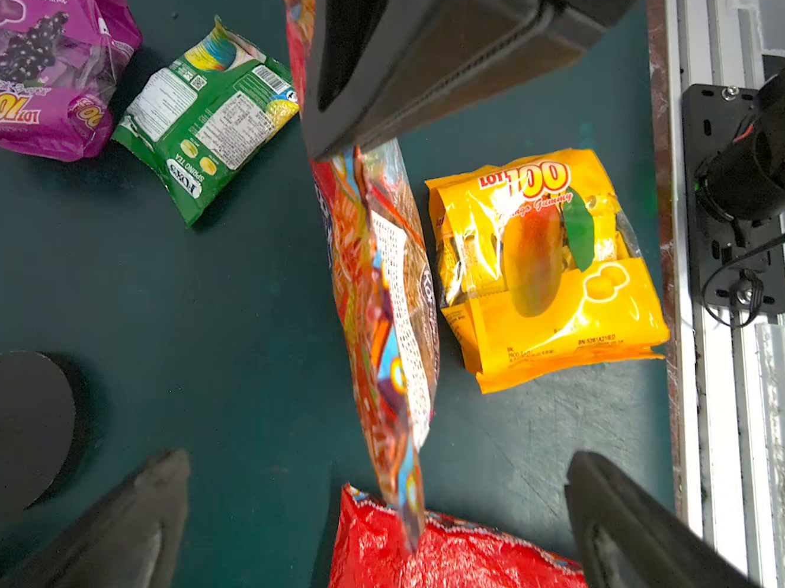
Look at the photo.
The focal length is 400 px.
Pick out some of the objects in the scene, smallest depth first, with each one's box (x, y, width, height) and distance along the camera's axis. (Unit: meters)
yellow candy bag: [427, 150, 242, 243]; 0.286 m
green snack bag: [112, 19, 187, 205]; 0.366 m

